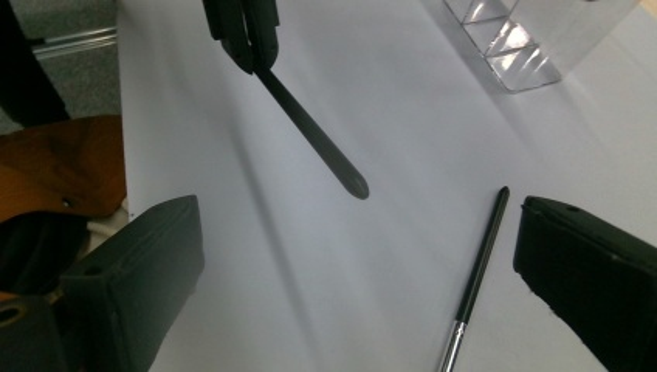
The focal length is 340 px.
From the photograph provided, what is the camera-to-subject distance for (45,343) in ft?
0.159

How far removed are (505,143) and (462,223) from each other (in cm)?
8.1

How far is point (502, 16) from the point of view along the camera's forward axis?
10.49 inches

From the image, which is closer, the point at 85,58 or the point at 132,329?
the point at 132,329

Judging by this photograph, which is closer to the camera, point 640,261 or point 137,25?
point 640,261

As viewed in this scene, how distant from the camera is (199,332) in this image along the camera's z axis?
192mm

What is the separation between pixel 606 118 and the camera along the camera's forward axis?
0.274 meters

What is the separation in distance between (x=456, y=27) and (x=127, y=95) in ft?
0.961

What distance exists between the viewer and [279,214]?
0.226m

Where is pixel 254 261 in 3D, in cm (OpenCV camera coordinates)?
(-4.6, 4.8, 21.2)

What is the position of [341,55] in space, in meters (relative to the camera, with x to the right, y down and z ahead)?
(0.012, -0.113, 0.292)

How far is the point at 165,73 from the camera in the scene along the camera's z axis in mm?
276

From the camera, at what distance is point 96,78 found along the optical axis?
3.711ft

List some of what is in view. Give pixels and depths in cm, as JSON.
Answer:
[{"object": "held rod", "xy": [310, 132], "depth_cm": 13.4}, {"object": "box", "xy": [512, 39], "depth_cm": 26.1}]

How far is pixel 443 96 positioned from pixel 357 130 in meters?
0.082

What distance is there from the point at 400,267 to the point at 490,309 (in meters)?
0.059

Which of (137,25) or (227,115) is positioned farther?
(137,25)

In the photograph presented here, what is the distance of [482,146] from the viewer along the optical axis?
0.845ft
